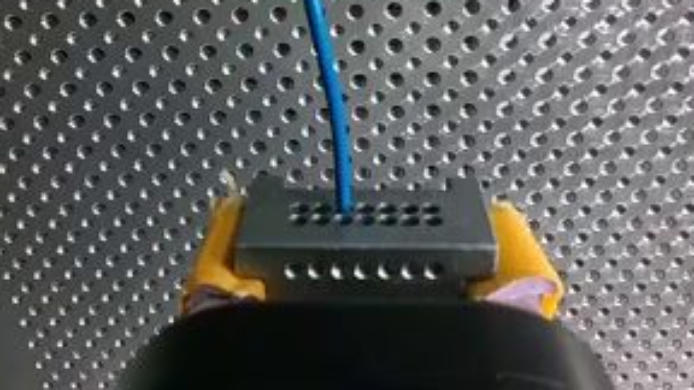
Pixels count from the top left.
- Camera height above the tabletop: 36 cm
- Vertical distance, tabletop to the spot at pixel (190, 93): 0 cm
